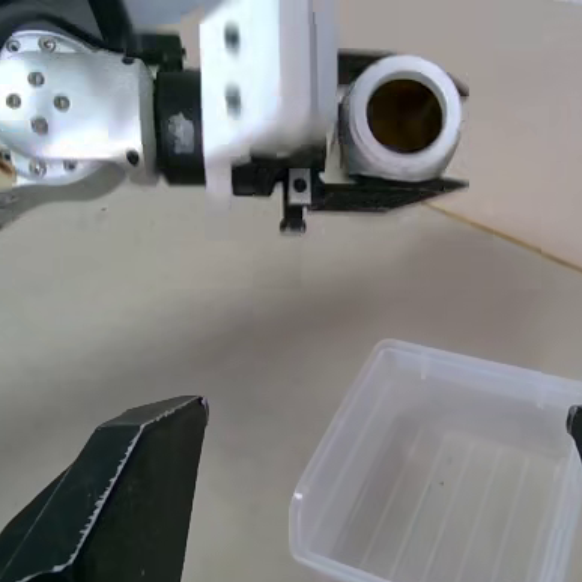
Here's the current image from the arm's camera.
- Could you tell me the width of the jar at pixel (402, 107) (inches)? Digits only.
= 1.8
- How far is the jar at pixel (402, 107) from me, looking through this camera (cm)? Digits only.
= 22.5
